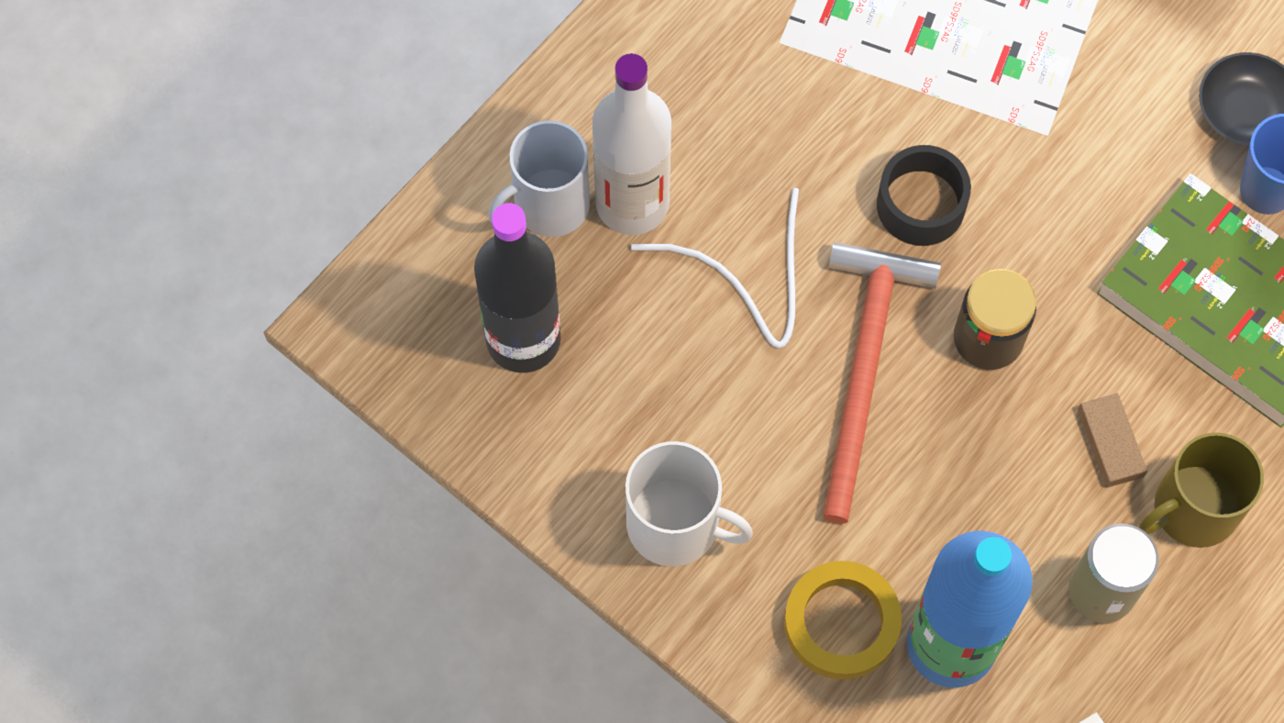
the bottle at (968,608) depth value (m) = 2.22
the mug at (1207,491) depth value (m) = 2.51
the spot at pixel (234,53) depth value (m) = 3.67
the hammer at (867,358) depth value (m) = 2.54
